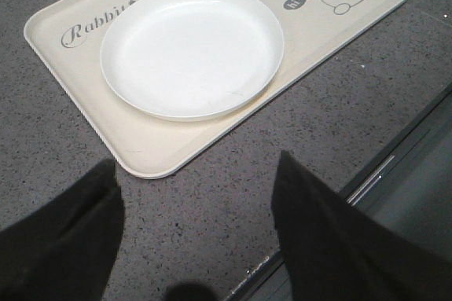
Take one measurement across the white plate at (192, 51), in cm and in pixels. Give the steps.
True size ≈ 18.0 cm
Edges: (101, 52), (282, 52)
Apparent size = 282 - 101 = 181 px
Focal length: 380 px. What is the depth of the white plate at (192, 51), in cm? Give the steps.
Distance = focal length · true size / apparent size = 380 · 18.0 / 181 = 37.8 cm
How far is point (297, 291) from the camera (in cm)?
9.9
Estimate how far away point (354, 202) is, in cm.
30.6
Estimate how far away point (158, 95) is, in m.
0.368
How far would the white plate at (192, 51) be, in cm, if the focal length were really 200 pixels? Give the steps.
Distance = focal length · true size / apparent size = 200 · 18.0 / 181 = 19.9 cm
